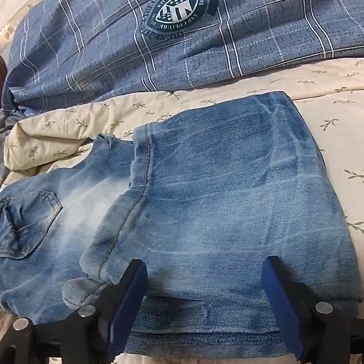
### I need to know which is nearer the camera, the surface at (219, 75) or the surface at (259, 189).
surface at (259, 189)

### Can you tell if the surface at (363, 321) is more than 20 millimeters away from the camera? (yes/no)
yes

### How far does the camera sit from the round crest at pixel (177, 10) (mm)?
360

### Given 800 millimeters, is the surface at (87, 59) nearer the camera than that? (yes/no)
yes

### I'd like to know which is nearer the camera: the surface at (306, 210) or the surface at (313, 68).
surface at (306, 210)

### What depth would a depth sensor at the camera report for the surface at (42, 237) (mm)?
201

### Distance from the surface at (259, 189) to the round crest at pixel (177, 10) (mm)?
389

